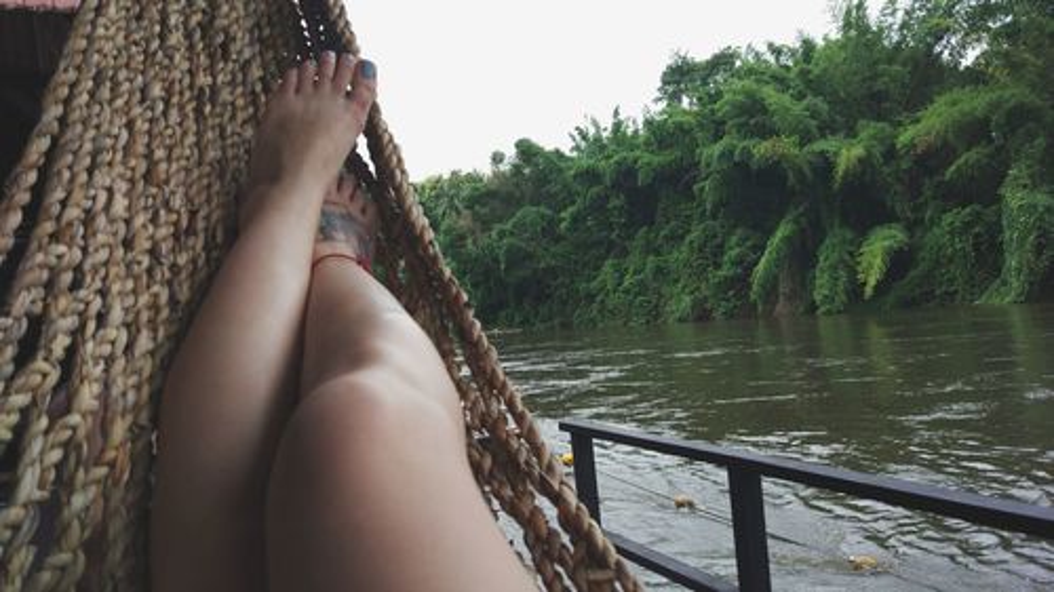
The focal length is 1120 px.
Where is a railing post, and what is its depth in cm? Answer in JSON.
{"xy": [587, 475], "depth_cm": 336.6}
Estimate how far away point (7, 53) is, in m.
3.384
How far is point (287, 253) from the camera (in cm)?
219.5
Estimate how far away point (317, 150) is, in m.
2.521
